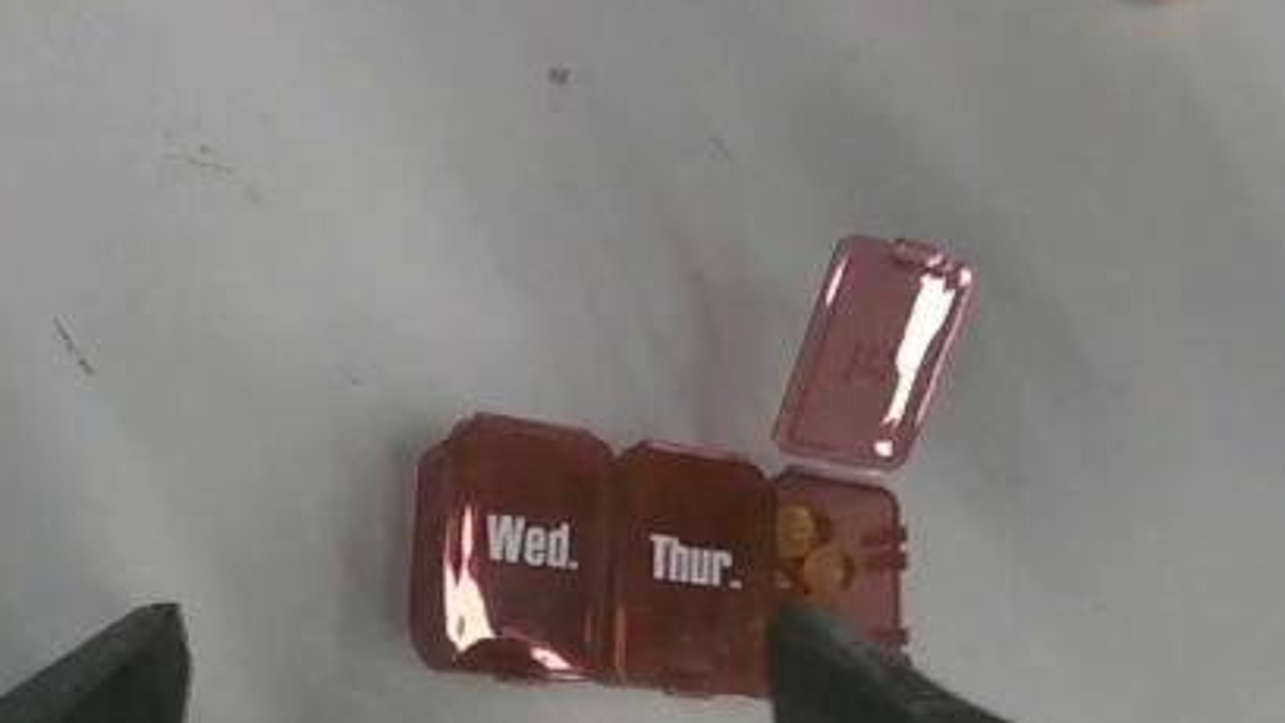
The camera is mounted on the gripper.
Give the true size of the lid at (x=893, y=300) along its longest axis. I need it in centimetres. 3.8
